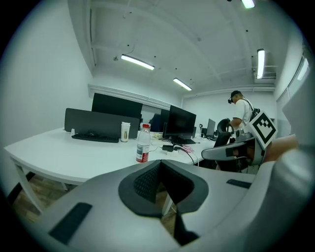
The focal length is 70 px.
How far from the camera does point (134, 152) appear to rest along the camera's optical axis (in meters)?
0.515

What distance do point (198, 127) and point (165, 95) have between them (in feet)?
8.480

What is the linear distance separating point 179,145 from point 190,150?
0.446 feet

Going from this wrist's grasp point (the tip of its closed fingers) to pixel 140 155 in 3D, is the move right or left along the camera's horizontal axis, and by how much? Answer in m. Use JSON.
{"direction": "left", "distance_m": 0.096}

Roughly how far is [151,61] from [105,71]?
207.4 centimetres

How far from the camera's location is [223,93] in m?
2.768

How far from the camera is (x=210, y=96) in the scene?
132.10 inches

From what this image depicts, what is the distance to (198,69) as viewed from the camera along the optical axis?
2.575m

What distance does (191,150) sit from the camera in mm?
693

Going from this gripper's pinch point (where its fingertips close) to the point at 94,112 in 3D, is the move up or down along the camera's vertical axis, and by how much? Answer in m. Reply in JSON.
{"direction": "up", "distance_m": 0.173}

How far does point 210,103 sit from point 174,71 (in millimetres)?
2423

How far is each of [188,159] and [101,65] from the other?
4355 mm

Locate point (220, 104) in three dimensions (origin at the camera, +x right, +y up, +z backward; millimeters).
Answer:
(2957, 1012, -2901)

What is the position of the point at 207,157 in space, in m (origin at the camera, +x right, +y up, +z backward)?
(0.120, -0.081, -0.156)

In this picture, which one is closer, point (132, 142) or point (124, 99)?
point (132, 142)

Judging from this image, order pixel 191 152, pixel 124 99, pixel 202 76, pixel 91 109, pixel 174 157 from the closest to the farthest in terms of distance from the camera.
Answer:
pixel 174 157 < pixel 191 152 < pixel 124 99 < pixel 91 109 < pixel 202 76

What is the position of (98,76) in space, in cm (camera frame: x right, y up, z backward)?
(-253.4, 204.2, -231.2)

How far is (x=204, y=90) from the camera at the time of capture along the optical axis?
359.1 cm

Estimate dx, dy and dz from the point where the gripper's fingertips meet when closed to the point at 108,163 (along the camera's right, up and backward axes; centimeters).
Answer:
(-26.9, -14.6, -20.6)

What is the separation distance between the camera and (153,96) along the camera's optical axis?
3.763m

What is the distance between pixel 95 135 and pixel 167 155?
70.9 centimetres

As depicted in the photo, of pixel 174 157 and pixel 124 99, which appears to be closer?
pixel 174 157

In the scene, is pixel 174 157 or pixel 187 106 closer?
pixel 174 157

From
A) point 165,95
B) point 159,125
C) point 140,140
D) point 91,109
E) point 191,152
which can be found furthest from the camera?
point 165,95

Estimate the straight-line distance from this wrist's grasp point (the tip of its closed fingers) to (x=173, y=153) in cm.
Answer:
49.6

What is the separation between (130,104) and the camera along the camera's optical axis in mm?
900

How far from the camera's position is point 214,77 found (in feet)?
8.918
